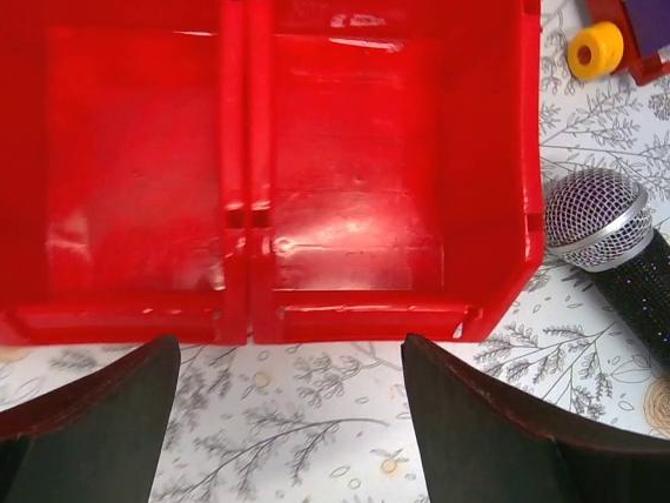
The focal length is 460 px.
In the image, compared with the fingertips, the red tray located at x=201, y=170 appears higher.
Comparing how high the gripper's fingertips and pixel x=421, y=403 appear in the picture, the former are higher.
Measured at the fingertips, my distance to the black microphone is 0.175 m.
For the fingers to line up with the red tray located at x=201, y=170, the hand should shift 0.050 m to the left.
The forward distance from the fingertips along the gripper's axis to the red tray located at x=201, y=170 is 0.130 m.
